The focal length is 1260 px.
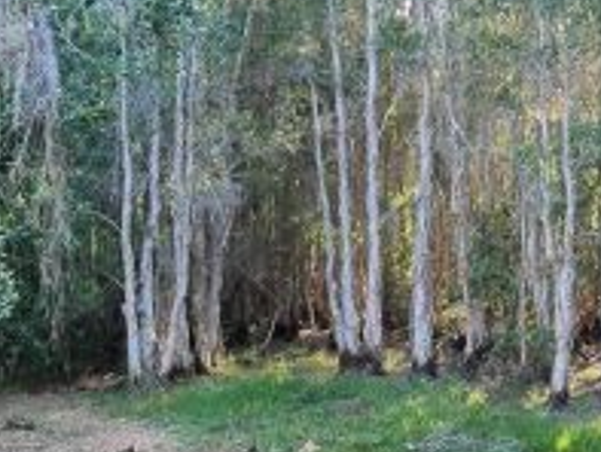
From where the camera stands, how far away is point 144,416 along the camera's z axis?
14.5 metres

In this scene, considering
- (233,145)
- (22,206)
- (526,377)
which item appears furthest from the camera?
(233,145)

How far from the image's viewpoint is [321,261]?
24912mm

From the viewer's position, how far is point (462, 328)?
71.2 feet

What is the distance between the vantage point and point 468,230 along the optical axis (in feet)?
66.1

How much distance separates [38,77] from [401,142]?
16367 mm

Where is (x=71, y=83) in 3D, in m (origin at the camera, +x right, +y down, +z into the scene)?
(-2.80, -1.74, 15.94)

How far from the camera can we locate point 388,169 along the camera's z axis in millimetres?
24094

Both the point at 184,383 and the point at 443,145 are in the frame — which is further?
the point at 443,145

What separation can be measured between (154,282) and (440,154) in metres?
5.91

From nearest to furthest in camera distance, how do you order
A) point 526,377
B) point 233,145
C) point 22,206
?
point 22,206, point 526,377, point 233,145

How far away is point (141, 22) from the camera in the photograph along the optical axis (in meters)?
10.8

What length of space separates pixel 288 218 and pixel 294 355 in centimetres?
300

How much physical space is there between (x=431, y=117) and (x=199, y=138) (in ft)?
11.9

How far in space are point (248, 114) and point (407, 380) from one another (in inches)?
232

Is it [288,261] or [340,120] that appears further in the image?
[288,261]

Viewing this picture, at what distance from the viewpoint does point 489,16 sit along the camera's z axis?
18139 mm

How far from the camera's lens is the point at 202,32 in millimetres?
17862

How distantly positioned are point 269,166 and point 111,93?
16.6 feet

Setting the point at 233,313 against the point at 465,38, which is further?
the point at 233,313

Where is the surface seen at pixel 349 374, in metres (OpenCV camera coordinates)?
(0.71, 2.15, 18.20)

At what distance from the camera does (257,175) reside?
22790mm

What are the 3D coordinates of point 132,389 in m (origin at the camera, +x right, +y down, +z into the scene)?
(-2.39, 2.34, 18.18)
